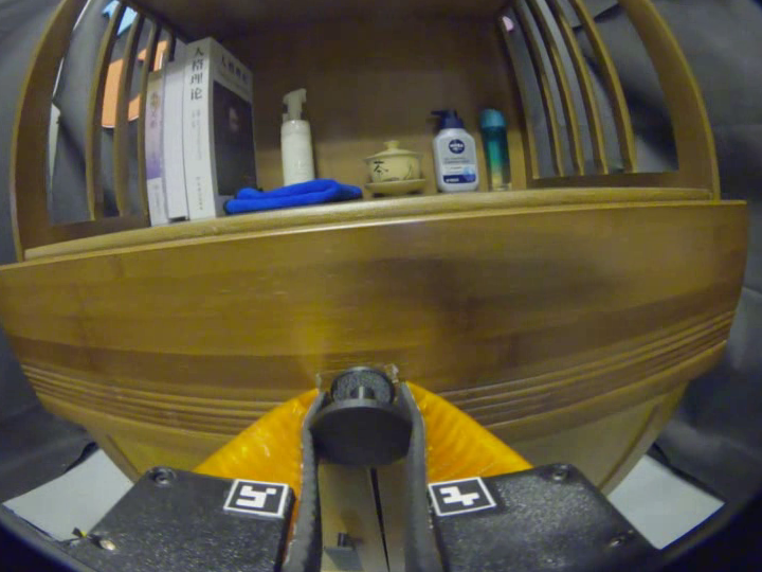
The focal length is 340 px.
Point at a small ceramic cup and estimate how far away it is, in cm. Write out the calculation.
Location: (393, 165)
Edge pixels: (366, 163), (419, 158)
Size in pixels = sqrt((419 - 366)^2 + (163 - 158)^2) = 53 px
Real size ≈ 6.8 cm
Depth = focal length * real size / size in pixels = 340 * 6.8 / 53 = 43.6 cm
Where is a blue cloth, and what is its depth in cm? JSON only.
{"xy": [312, 192], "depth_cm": 35.9}
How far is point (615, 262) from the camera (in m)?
0.15
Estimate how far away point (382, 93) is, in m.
0.46
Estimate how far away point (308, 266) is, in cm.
15.4
